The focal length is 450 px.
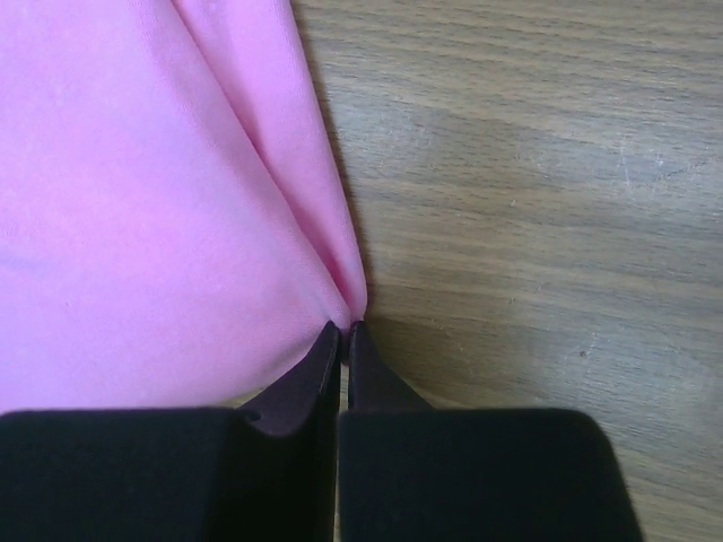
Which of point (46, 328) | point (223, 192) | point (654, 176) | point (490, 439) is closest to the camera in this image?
point (490, 439)

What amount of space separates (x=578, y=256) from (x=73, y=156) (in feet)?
0.56

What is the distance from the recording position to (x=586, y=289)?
0.13 meters

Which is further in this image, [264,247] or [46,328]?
[46,328]

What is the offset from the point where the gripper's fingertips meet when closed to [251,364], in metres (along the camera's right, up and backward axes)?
(-0.034, -0.013, -0.008)

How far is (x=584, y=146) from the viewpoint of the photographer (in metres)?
0.13

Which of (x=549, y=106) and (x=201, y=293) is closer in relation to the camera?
(x=549, y=106)

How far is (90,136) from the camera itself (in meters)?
0.15

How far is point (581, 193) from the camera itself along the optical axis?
0.423 feet

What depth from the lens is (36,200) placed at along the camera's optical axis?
6.31 inches

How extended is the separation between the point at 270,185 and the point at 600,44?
0.339 feet

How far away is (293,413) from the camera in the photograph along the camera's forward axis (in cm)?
7.6

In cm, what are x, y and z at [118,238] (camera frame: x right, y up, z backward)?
(-8.8, 1.2, -15.6)

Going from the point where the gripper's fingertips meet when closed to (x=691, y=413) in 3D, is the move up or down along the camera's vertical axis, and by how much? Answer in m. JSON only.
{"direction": "down", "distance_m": 0.023}

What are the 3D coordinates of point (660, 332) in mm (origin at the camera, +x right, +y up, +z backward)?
(88, -18, -131)

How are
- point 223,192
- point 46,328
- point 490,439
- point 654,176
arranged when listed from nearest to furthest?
1. point 490,439
2. point 654,176
3. point 223,192
4. point 46,328

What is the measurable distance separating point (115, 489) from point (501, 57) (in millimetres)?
136

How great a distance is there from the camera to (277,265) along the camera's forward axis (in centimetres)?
14.6

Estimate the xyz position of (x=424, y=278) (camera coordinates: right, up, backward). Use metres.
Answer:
(0.019, -0.002, -0.145)

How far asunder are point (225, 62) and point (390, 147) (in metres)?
0.06

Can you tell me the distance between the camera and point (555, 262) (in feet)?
0.44

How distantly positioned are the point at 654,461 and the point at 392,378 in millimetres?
104

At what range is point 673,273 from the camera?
12.7 cm

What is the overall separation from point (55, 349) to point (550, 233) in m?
0.19

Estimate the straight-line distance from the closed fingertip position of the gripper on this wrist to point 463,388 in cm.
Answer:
4.4

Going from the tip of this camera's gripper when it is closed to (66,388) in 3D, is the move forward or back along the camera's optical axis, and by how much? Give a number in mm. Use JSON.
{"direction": "forward", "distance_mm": 27}

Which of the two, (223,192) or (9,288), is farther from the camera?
(9,288)
